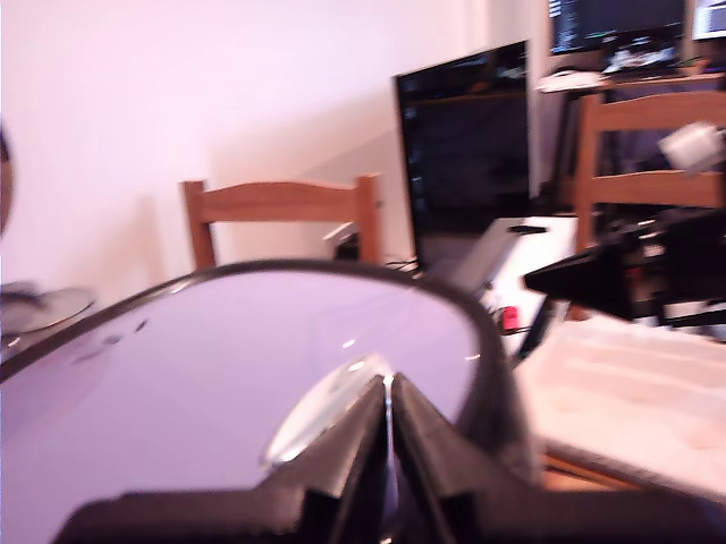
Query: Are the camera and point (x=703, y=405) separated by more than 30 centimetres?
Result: yes
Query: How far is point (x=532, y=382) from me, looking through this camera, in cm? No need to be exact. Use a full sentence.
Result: The distance from the camera to point (x=532, y=382) comes out to 69 centimetres.
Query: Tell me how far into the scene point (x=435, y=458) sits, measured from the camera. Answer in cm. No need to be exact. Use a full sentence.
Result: Point (x=435, y=458) lies at roughly 9 centimetres from the camera.
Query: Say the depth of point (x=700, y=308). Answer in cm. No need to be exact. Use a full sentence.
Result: Looking through the camera, point (x=700, y=308) is about 31 centimetres away.
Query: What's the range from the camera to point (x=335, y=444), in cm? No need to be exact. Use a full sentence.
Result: Along the camera's viewing axis, point (x=335, y=444) is 9 centimetres out.
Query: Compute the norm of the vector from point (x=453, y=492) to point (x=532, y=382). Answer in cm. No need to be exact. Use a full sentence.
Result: The distance from point (x=453, y=492) to point (x=532, y=382) is 66 centimetres.
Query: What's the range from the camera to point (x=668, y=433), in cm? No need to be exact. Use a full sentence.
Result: Along the camera's viewing axis, point (x=668, y=433) is 58 centimetres out.
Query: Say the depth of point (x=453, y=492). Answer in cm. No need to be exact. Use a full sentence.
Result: Point (x=453, y=492) appears at a camera distance of 8 centimetres.
